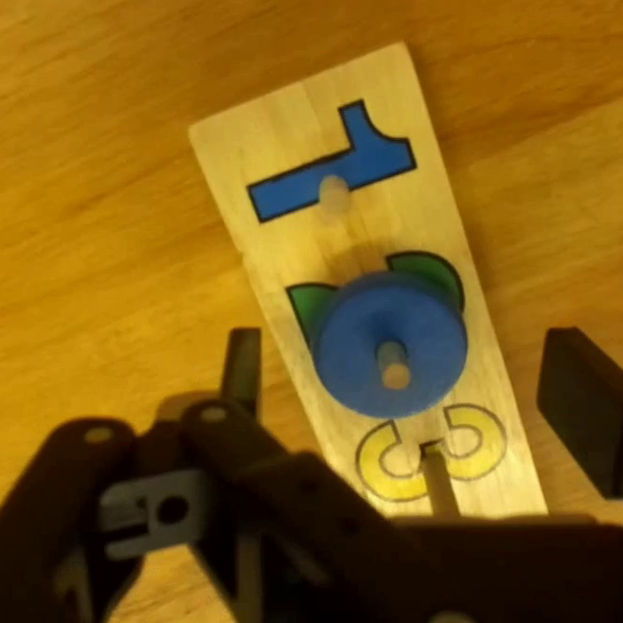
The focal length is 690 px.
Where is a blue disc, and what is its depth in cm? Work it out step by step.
Pixel: (387, 307)
Opposite edges: (325, 312), (457, 378)
Size in pixels = sqrt((457 - 325)^2 + (378 - 312)^2) = 148 px
Real size ≈ 3.8 cm
Distance = focal length * real size / size in pixels = 690 * 3.8 / 148 = 17.7 cm
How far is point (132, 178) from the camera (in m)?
0.178
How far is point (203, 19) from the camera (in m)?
0.164
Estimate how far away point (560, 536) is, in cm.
9.4
